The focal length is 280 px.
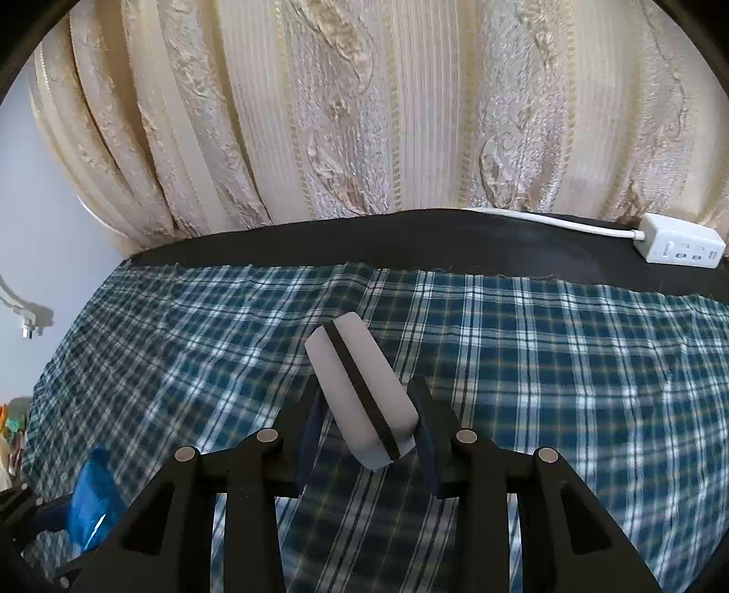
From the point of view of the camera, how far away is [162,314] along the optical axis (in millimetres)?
265

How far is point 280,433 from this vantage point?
79 millimetres

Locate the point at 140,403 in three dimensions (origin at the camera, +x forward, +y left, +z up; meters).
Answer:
(0.182, 0.203, -0.085)

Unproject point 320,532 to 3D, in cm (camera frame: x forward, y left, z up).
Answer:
(10.6, 2.2, -11.1)

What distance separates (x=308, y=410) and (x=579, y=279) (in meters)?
0.223

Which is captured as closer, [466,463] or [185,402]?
[466,463]

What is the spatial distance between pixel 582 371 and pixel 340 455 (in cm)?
15.3

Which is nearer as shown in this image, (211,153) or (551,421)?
(551,421)

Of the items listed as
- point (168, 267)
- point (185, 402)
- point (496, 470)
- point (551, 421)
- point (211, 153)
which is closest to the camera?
point (496, 470)

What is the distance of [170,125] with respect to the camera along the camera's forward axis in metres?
0.221

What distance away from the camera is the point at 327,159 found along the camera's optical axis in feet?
0.837

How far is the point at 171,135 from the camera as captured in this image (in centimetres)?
23.3

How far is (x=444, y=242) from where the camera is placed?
242 millimetres

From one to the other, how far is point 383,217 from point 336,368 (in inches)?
8.60

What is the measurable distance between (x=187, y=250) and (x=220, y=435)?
326mm

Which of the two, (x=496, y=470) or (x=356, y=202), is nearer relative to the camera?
(x=496, y=470)

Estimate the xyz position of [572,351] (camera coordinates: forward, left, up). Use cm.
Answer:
(14.4, -13.4, -2.7)

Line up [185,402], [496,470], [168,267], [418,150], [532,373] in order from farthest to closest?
[168,267] > [418,150] > [185,402] > [532,373] > [496,470]

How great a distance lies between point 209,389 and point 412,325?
0.157m

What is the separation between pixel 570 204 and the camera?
0.706 feet

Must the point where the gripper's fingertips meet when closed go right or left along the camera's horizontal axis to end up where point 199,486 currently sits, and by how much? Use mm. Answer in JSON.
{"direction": "left", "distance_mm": 48}

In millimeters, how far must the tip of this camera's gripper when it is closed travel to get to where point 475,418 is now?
63

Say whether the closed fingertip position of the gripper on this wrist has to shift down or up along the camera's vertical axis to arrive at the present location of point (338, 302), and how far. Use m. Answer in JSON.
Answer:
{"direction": "up", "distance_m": 0.041}

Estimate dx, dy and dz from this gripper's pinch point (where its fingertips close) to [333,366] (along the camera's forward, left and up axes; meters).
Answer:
(-0.019, 0.014, 0.013)

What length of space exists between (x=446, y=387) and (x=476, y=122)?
20.9 cm

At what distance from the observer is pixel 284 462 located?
0.226ft

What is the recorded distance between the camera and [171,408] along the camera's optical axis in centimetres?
17.4
